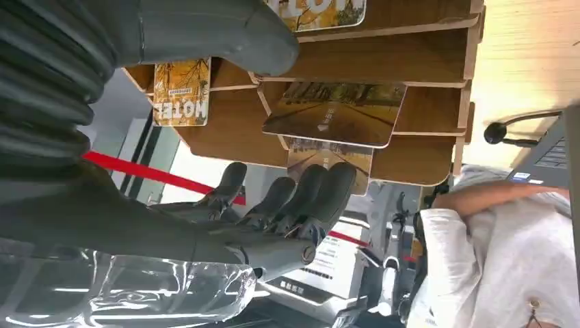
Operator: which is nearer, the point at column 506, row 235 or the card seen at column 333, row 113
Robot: Closer: the card seen at column 333, row 113
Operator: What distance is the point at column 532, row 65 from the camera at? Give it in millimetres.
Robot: It's 247 mm away.
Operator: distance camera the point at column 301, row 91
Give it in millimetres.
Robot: Depth: 145 mm.
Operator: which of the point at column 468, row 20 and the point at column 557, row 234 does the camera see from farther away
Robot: It would be the point at column 557, row 234.
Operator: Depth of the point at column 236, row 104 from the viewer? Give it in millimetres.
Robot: About 228 mm from the camera.
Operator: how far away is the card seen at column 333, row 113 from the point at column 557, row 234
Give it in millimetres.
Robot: About 804 mm apart.
